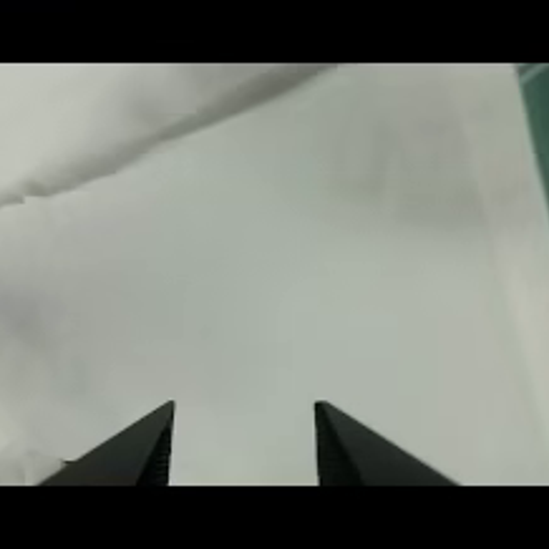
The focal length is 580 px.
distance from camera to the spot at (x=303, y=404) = 288 mm
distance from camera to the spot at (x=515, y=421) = 221 mm
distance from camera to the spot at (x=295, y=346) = 279 mm
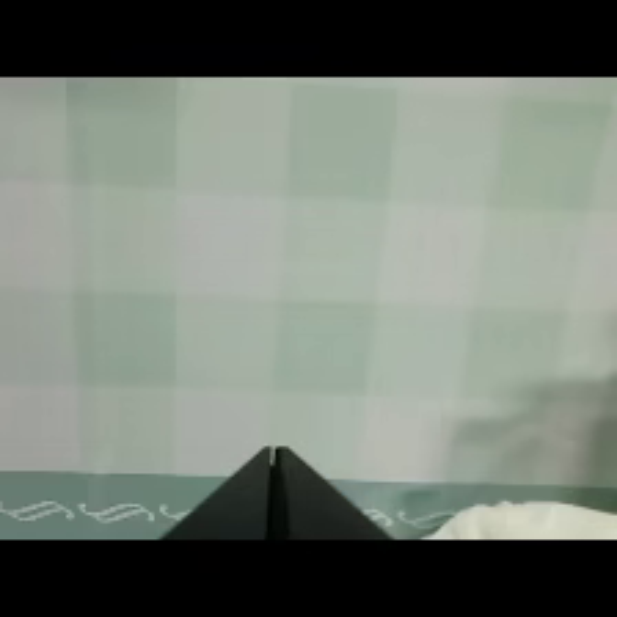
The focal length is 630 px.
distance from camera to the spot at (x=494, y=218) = 258 mm
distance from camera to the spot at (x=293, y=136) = 243 mm
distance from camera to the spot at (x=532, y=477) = 297 mm
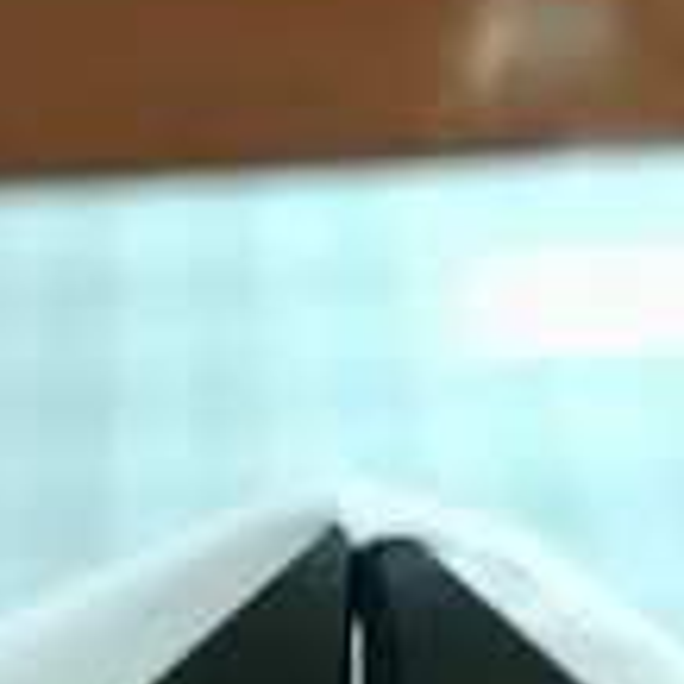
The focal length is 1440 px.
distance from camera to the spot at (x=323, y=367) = 770 mm
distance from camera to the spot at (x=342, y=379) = 765 mm
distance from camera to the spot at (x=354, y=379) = 765 mm
